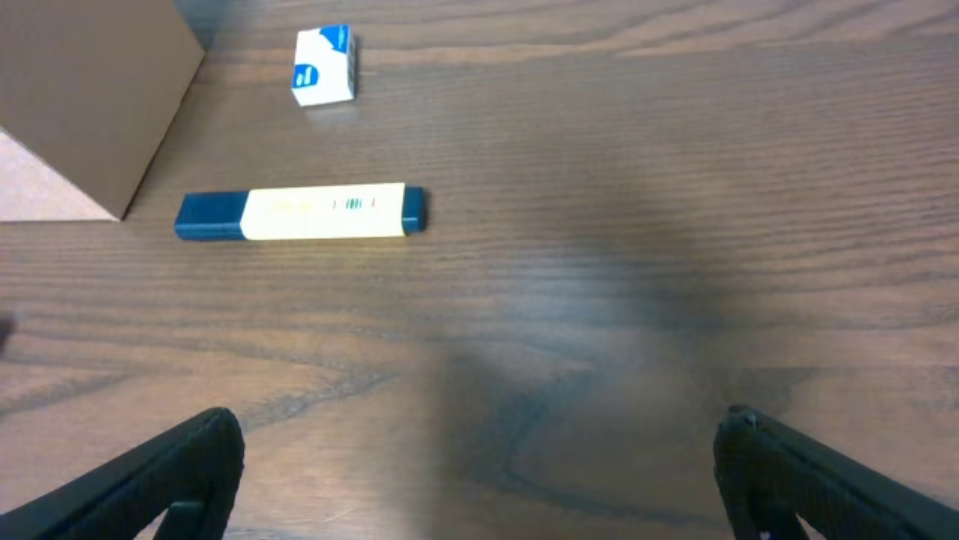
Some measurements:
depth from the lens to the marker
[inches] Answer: It's about 8.6in away.
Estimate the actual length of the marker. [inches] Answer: Roughly 4.6in at its longest.
